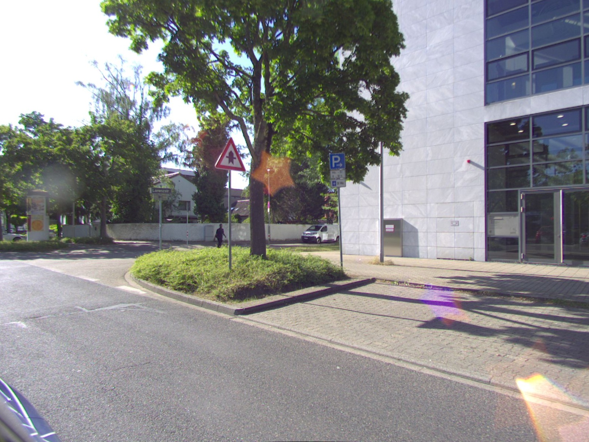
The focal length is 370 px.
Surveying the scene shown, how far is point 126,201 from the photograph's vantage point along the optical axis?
3528cm

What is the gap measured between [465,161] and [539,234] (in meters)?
3.71

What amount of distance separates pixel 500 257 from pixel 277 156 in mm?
16326

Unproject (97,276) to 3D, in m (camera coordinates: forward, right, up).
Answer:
(11.42, -5.97, -1.64)

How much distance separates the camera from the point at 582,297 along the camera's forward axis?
6.75m

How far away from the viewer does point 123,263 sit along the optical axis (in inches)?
617

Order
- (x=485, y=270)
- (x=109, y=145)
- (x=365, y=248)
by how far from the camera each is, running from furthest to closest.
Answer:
(x=109, y=145)
(x=365, y=248)
(x=485, y=270)

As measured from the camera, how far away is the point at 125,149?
88.8ft

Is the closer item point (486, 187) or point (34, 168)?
point (486, 187)

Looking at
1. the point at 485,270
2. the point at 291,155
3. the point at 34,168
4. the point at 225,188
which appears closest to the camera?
the point at 485,270

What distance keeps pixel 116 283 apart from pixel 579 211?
47.4ft

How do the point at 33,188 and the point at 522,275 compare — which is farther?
the point at 33,188

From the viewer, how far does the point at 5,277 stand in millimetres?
11068

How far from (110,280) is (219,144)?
25822 mm

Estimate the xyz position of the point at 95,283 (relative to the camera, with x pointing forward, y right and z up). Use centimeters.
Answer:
(990, -522, -159)

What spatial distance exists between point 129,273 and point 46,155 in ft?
57.1

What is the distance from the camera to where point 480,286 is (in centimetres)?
807

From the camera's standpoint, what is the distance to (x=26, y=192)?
32621 millimetres

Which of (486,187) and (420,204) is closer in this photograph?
(486,187)

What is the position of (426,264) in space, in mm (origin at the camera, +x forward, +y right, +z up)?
(12806, 4675, -1492)

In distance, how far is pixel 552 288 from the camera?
782 centimetres

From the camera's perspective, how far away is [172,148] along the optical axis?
4354cm

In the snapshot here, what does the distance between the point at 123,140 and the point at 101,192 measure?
4.08 meters
